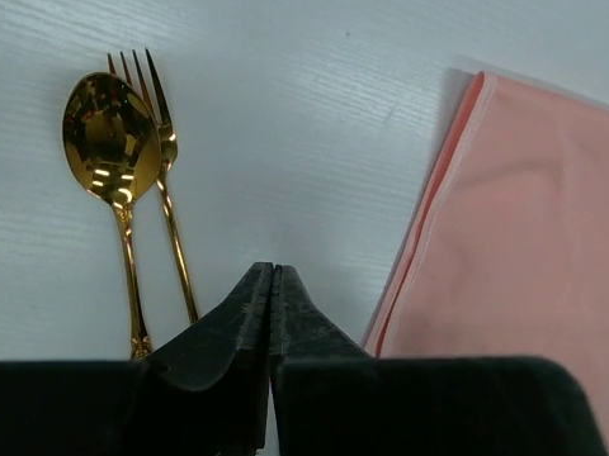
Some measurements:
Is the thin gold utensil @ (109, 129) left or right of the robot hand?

Left

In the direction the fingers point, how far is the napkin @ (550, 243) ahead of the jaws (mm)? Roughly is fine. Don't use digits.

One hundred nine millimetres

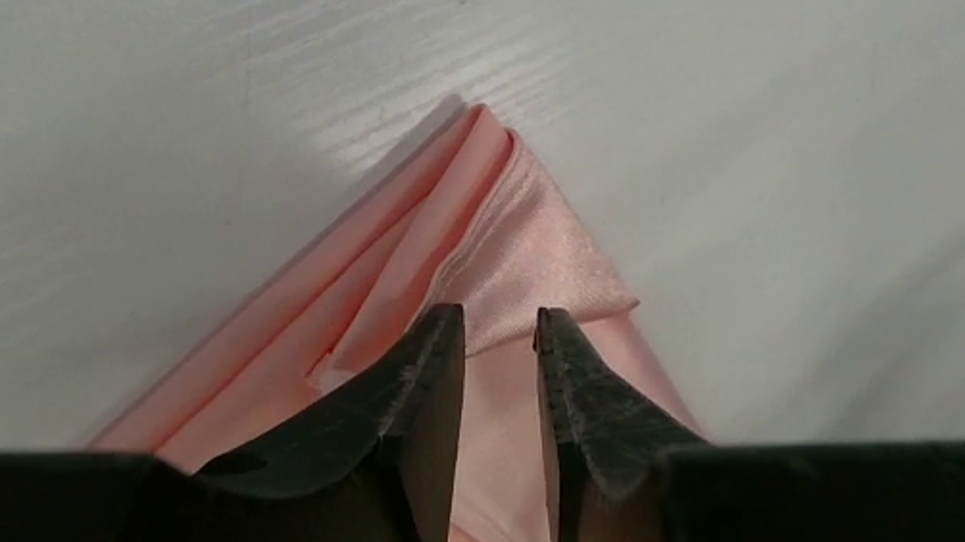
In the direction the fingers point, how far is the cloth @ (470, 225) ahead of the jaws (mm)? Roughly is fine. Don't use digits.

Thirty-four millimetres

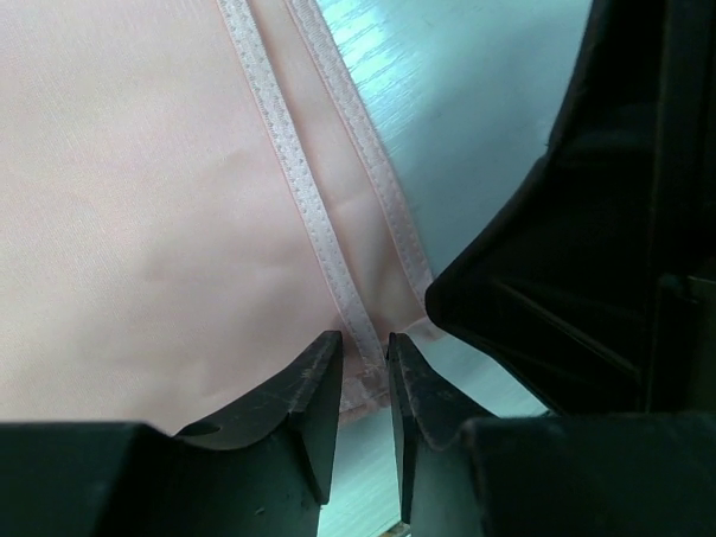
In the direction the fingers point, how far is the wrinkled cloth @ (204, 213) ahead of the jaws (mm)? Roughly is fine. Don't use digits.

Twenty-three millimetres

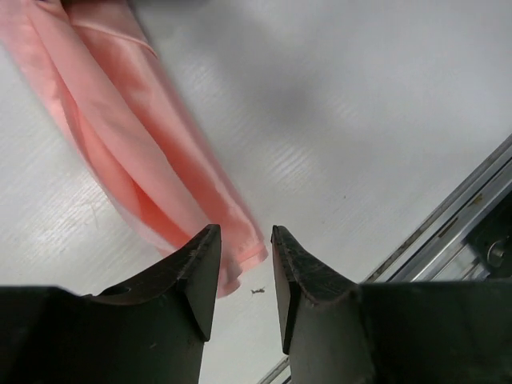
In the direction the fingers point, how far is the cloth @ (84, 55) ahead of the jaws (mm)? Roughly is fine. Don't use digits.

One hundred fourteen millimetres

